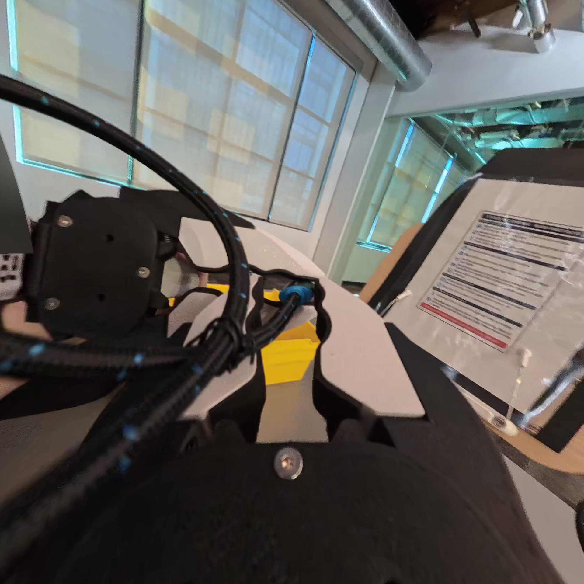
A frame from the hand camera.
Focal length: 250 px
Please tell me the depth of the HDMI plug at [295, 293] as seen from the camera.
131 mm
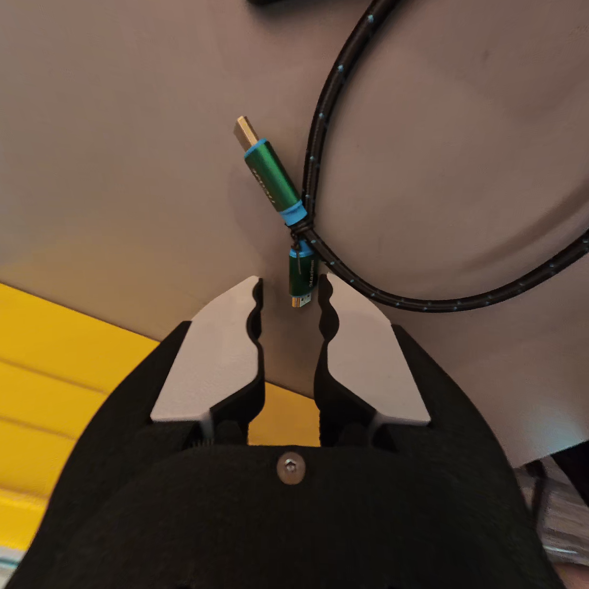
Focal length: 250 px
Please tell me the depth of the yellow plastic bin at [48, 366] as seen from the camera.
145 mm
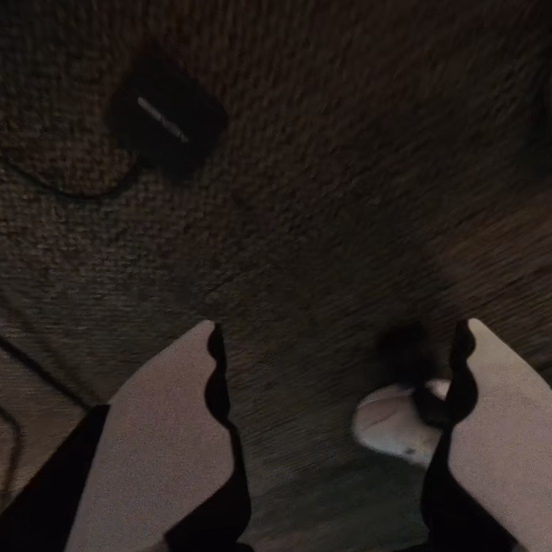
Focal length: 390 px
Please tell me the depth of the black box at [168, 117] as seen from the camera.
304 mm
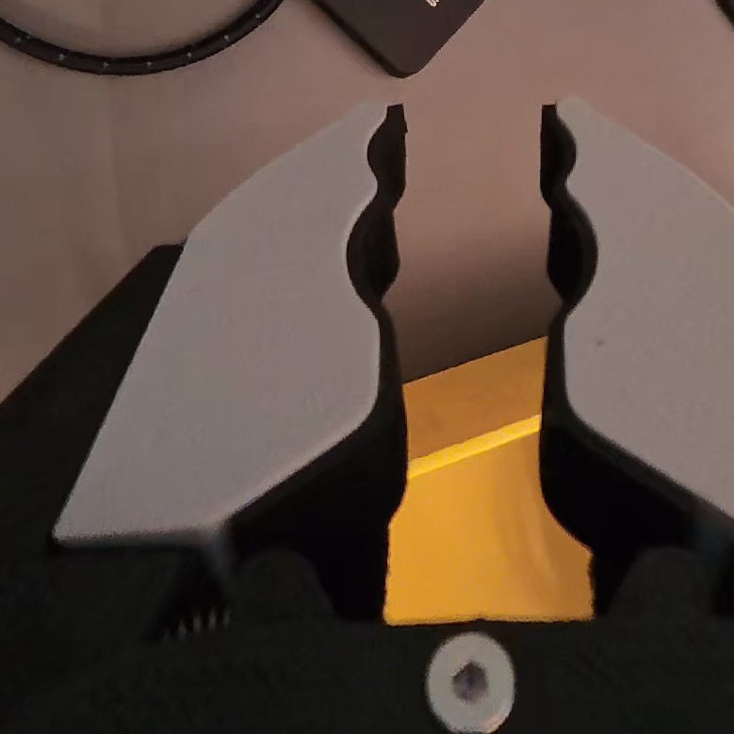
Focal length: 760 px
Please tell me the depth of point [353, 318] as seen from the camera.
87 mm
